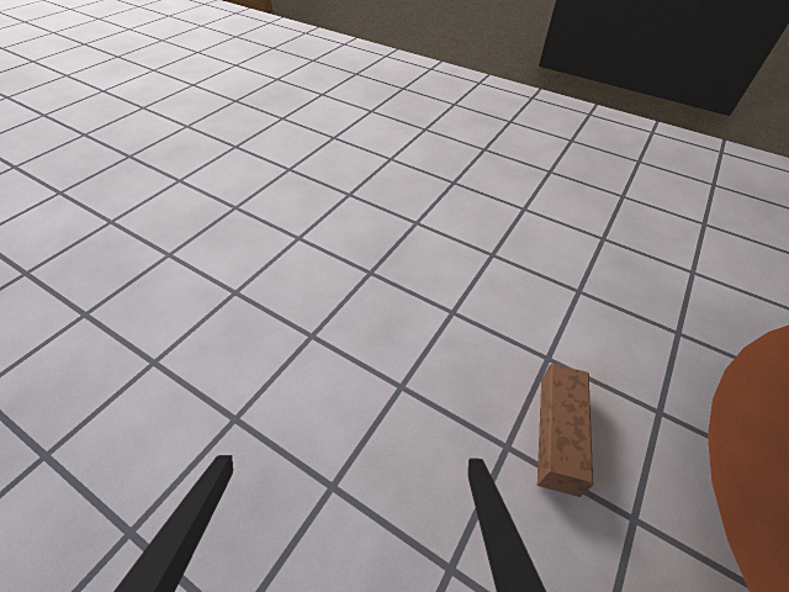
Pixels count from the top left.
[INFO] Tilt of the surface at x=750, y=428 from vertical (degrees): 74
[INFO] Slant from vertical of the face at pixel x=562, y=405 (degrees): 90
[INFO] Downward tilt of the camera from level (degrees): 49
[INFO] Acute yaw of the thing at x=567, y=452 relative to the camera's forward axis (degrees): 12
